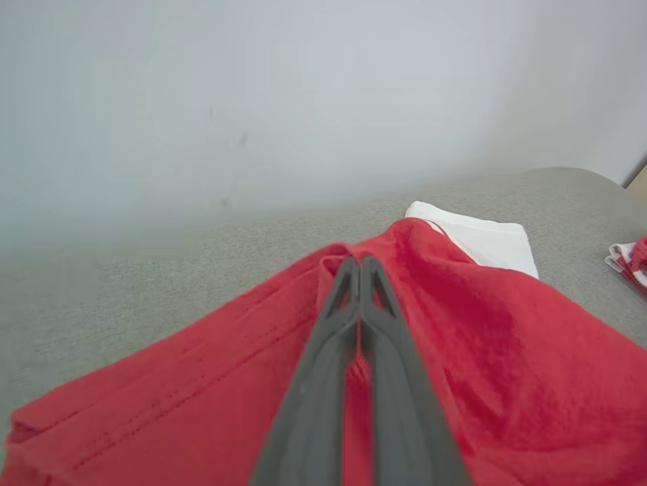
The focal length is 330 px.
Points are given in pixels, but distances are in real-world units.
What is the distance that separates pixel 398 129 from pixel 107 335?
424mm

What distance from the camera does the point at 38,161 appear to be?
0.33m

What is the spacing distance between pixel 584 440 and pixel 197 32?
0.43 meters

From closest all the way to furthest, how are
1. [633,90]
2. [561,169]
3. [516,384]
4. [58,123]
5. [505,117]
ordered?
[516,384], [58,123], [561,169], [505,117], [633,90]

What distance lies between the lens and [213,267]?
0.27 meters

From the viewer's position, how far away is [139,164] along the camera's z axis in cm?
36.7

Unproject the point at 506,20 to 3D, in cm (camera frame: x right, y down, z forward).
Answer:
(25.9, -31.7, 42.9)

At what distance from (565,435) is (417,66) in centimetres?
42.5

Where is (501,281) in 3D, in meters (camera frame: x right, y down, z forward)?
(0.117, 0.025, 0.209)

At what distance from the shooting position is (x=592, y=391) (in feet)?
0.60

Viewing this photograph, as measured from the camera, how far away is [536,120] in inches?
23.39

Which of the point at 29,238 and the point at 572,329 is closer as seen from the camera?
the point at 572,329

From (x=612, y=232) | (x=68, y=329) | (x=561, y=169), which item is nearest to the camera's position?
(x=68, y=329)

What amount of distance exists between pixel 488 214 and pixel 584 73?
0.47 metres

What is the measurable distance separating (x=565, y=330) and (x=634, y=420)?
0.06 m

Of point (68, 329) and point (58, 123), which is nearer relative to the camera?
point (68, 329)

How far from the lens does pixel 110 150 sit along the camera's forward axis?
1.136ft

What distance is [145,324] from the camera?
22.3cm

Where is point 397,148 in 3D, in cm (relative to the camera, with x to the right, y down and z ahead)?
(11.3, -14.6, 50.1)

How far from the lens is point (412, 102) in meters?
0.46

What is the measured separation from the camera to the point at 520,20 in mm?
438

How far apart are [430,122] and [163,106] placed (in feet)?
1.20
